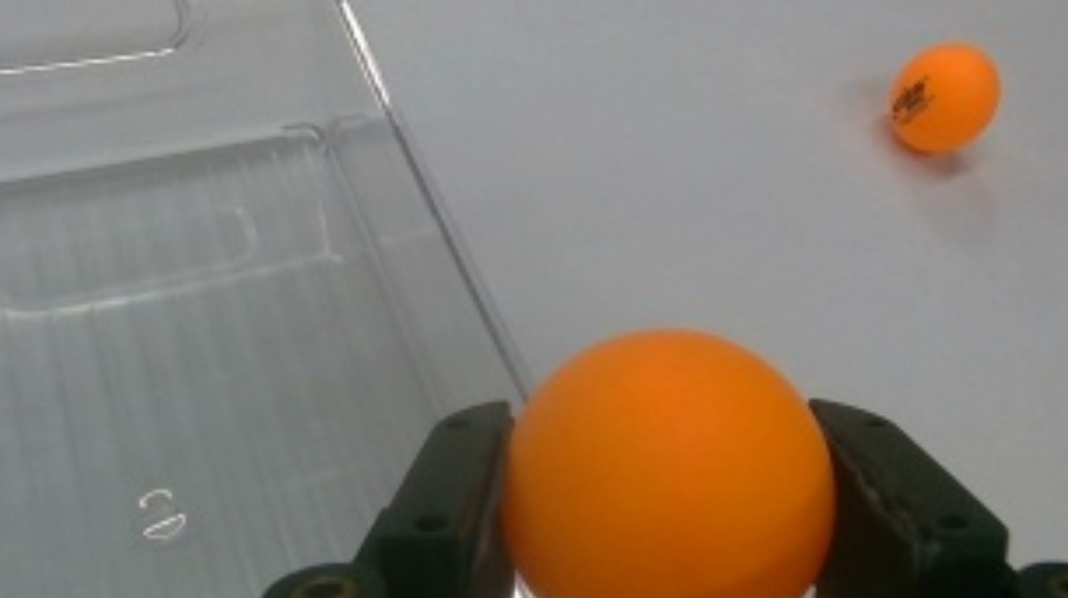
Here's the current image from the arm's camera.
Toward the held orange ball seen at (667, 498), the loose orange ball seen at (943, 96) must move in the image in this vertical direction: down.
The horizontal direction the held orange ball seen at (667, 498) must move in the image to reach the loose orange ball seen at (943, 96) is right.
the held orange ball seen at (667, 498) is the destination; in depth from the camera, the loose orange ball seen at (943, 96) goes closer
